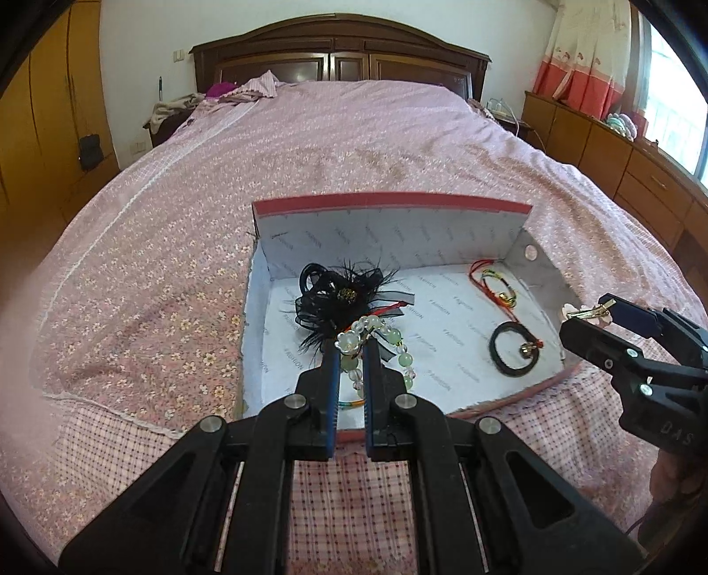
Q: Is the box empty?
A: No, it holds several accessories.
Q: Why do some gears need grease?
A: Grease reduces friction and wear between the gear teeth as they turn.
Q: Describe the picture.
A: A black gripper reaches over an open box of hair accessories and a beaded bracelet on a bed with pink patterned bedding, while another gripper holds a small item at the right.
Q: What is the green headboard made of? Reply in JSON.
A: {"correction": "The headboard is brown, not green.", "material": "It looks like wood."}
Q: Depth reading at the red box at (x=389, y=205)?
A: 22.2 centimetres
